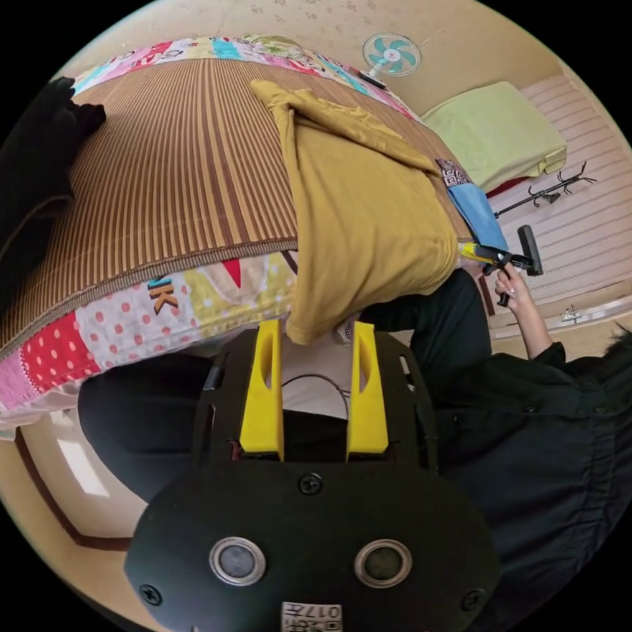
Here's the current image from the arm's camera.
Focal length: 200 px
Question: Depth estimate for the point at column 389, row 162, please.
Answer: 38.2 cm

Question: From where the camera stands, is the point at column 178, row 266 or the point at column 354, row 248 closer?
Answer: the point at column 178, row 266

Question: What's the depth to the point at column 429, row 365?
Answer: 45.4 cm

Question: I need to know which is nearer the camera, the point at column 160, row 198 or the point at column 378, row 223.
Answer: the point at column 160, row 198

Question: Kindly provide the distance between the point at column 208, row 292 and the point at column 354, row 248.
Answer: 17.6 cm

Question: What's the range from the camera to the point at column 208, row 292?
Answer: 17.7 cm

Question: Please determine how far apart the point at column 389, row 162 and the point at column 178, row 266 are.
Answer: 48.9 cm

